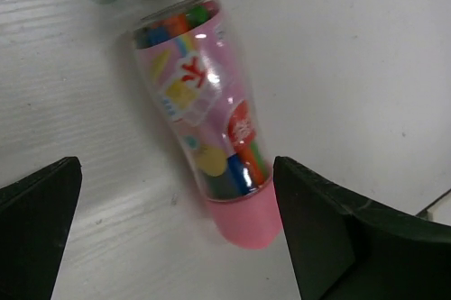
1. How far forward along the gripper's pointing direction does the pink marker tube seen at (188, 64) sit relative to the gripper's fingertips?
~3.1 centimeters
